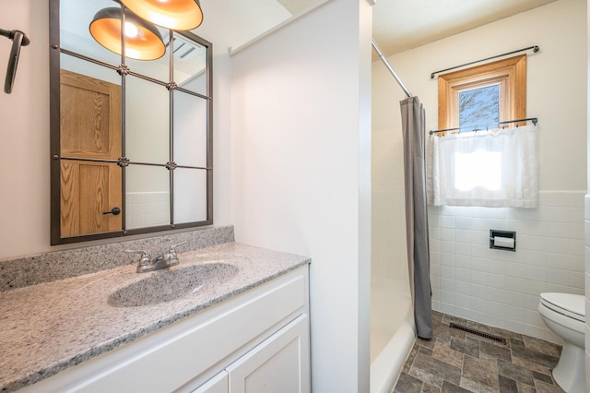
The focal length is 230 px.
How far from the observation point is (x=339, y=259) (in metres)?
1.05

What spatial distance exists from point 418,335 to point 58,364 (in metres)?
2.15

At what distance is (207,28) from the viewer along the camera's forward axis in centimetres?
136

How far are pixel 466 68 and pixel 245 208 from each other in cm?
229

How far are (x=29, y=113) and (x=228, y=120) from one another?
85 cm

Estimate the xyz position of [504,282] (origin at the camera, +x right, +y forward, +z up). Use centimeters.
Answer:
(175, 196, -72)

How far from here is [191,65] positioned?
4.25 feet

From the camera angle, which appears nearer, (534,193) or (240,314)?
(240,314)

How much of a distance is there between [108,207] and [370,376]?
1508 millimetres

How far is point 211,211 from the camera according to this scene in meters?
1.39

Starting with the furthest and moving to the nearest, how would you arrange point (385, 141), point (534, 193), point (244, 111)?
1. point (385, 141)
2. point (534, 193)
3. point (244, 111)

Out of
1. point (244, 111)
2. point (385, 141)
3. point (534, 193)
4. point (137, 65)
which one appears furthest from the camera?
point (385, 141)

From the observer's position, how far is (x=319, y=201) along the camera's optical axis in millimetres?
1100

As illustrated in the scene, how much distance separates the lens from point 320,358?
111 centimetres

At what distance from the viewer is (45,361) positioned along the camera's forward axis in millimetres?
466

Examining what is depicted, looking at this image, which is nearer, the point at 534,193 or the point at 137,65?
the point at 137,65

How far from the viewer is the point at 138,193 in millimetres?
1117

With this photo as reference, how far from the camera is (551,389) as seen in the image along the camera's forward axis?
1366 mm

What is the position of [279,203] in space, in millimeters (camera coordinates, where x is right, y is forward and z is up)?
(-81, 1254, -37)

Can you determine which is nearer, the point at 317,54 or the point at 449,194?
the point at 317,54

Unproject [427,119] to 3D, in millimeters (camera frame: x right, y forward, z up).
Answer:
(1278, 2266, 744)

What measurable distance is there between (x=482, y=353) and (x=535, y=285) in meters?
0.71

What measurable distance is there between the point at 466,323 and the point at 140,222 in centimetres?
263
